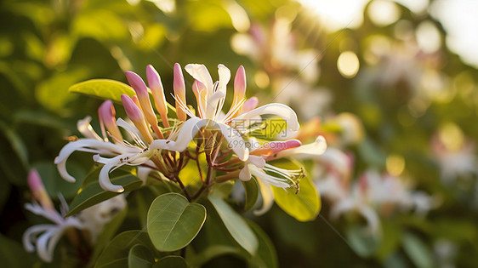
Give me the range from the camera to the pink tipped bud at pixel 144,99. 19.1 cm.
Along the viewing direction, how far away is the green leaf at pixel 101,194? 19.5 cm.
